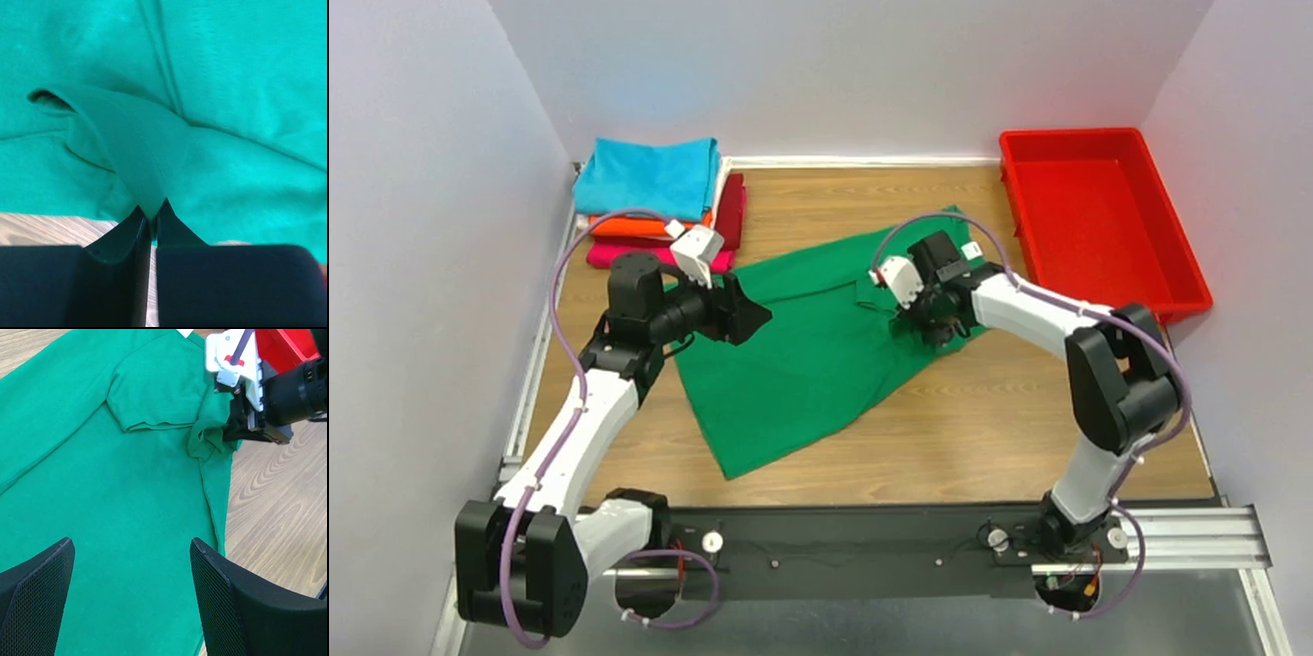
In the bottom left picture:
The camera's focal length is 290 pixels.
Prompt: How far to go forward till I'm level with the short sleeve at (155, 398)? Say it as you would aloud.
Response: thirty centimetres

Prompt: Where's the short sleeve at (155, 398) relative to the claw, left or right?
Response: right

